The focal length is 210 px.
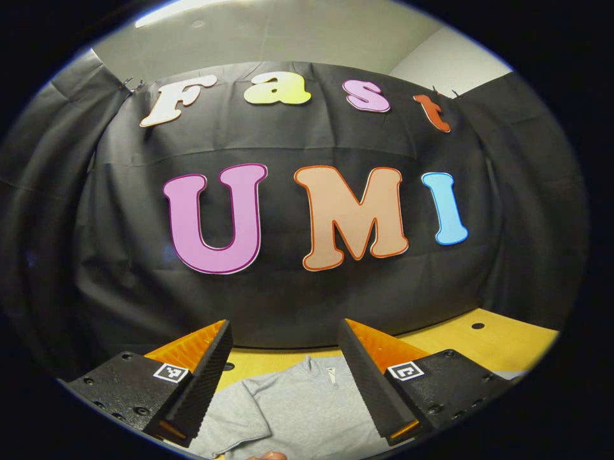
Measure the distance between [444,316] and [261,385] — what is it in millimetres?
628

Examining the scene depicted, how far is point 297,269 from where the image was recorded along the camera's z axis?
1.700 feet

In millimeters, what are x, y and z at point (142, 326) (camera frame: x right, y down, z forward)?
(-534, 369, 443)

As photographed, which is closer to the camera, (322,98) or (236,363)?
(236,363)

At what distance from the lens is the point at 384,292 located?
55.2cm

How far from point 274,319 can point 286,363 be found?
163mm

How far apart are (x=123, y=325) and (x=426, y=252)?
103.1 centimetres

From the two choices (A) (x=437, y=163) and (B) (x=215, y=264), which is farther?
(A) (x=437, y=163)

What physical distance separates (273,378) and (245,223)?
46.3 centimetres

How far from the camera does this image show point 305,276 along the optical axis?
1.707ft

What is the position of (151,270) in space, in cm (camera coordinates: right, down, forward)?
(-45.9, 13.9, 47.2)

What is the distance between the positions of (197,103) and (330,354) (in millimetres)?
1061

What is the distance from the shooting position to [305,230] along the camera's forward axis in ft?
1.73

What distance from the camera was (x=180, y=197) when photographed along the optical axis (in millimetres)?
496

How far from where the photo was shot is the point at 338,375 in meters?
0.38

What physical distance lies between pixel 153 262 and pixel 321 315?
52.2 cm

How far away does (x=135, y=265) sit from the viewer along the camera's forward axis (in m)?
0.46

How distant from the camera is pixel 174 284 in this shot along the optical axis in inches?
19.07

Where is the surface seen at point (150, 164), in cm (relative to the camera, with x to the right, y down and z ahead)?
(-49.8, -24.7, 48.8)

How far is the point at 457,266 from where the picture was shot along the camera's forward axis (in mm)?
538
